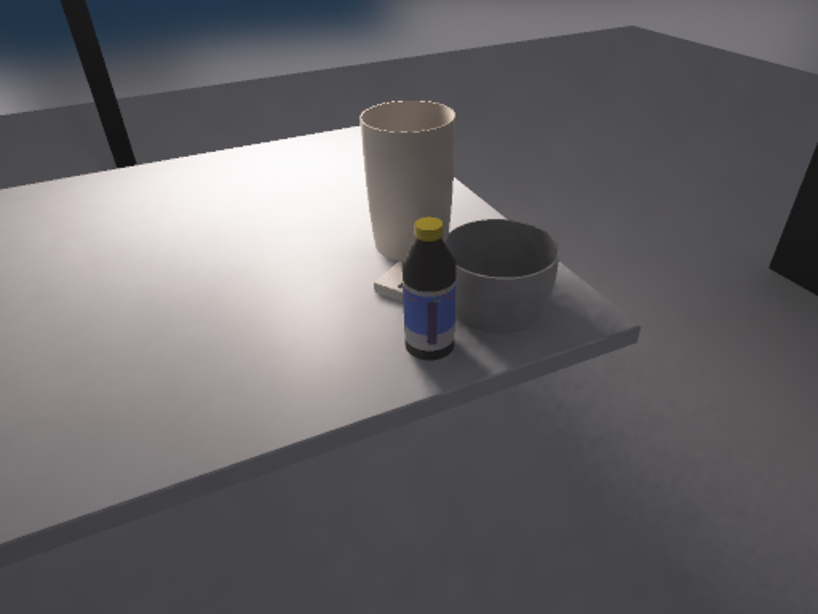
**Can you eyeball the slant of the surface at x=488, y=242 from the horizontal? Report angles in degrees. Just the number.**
87

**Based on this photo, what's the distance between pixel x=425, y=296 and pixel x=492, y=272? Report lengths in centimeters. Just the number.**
21

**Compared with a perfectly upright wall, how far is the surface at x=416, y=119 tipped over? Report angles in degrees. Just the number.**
0

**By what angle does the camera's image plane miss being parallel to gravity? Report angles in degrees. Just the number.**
36

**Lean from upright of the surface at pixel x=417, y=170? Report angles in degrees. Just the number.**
1

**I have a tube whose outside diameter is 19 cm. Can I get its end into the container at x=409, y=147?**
No

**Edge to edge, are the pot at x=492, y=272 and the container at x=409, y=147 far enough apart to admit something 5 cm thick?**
Yes

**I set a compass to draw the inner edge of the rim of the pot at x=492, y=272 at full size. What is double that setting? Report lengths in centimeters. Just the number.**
14

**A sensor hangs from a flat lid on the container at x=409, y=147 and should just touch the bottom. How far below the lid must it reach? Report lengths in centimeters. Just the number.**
20

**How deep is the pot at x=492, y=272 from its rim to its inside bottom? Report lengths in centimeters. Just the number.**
8

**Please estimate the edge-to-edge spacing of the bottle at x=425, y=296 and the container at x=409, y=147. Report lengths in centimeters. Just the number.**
15

